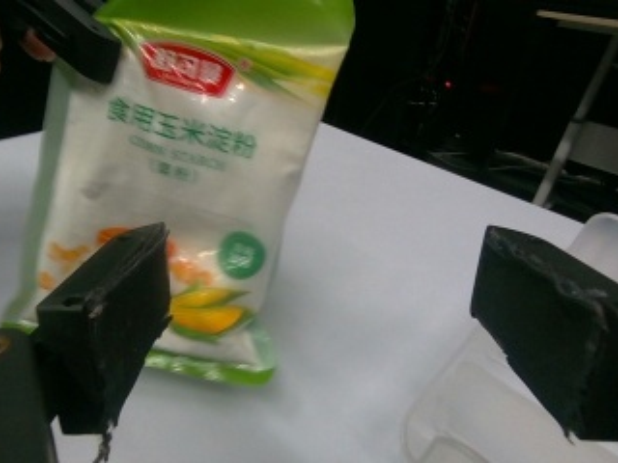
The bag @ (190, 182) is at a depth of 20.0 cm.
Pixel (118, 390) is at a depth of 6.9 cm.
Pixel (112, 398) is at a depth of 6.7 cm.
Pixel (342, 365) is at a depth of 29.0 cm.
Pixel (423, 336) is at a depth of 31.8 cm.
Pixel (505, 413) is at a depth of 26.6 cm.
